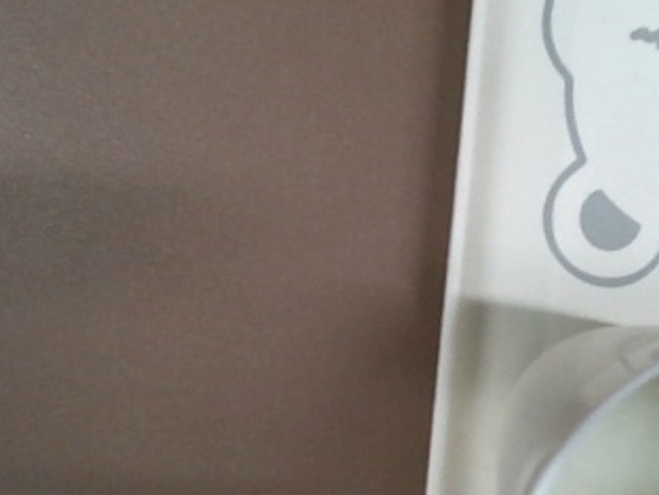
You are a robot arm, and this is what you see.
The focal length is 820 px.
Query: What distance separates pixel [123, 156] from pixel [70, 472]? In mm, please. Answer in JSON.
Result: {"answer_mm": 73}
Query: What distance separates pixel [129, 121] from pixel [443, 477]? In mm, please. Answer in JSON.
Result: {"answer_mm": 106}
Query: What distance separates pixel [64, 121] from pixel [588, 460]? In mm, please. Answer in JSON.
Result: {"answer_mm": 142}
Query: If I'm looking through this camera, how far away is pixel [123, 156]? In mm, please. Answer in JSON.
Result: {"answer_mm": 194}
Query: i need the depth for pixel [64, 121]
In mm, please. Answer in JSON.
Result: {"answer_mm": 194}
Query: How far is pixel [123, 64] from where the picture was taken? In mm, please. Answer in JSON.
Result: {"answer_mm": 193}
